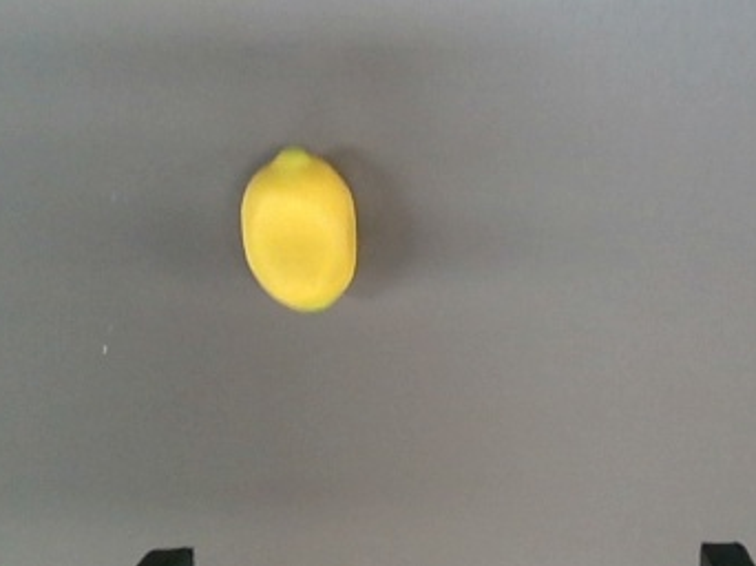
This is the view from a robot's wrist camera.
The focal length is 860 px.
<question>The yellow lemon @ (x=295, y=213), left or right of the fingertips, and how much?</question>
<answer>left: 9.6 cm</answer>
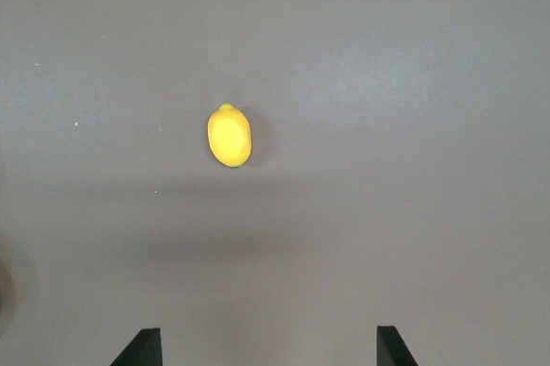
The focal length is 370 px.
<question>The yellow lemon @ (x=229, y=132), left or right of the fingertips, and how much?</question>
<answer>left: 7.5 cm</answer>
